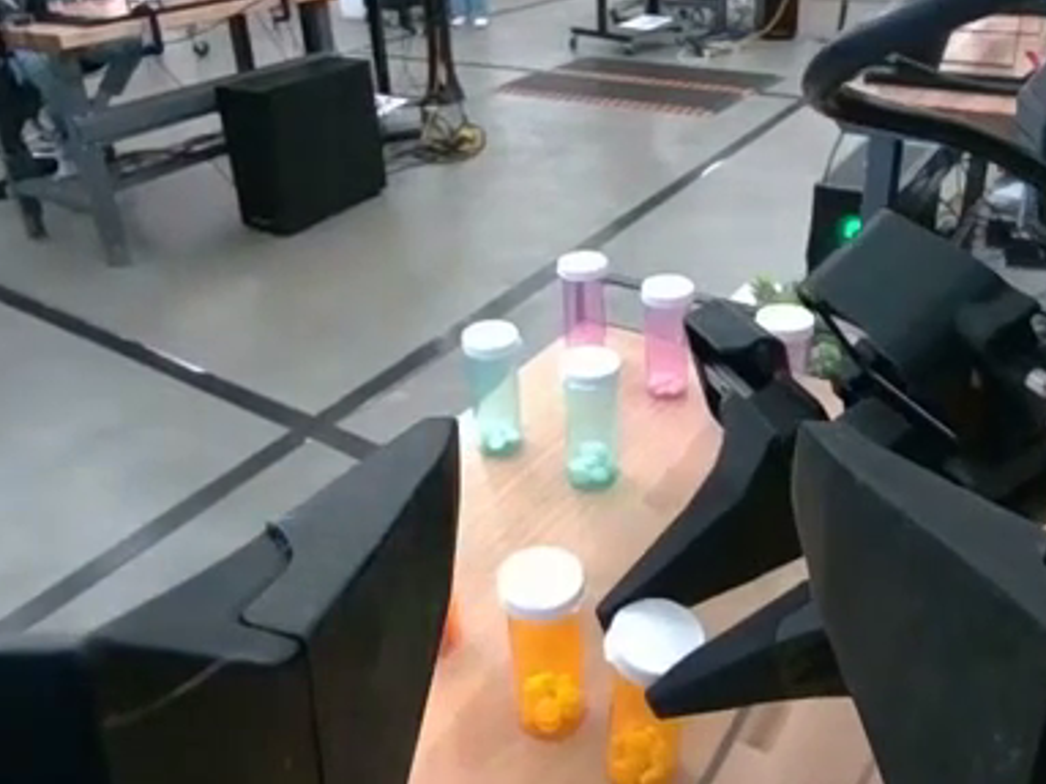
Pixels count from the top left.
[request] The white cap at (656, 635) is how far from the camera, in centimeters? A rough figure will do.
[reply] ~25 centimeters
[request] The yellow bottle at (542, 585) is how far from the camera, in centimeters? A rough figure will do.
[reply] ~27 centimeters
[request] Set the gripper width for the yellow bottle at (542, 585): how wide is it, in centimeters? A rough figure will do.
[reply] ~2 centimeters
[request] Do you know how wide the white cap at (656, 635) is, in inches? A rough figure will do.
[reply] ~1 inch
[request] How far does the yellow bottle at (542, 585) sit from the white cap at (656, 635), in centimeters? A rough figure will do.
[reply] ~4 centimeters
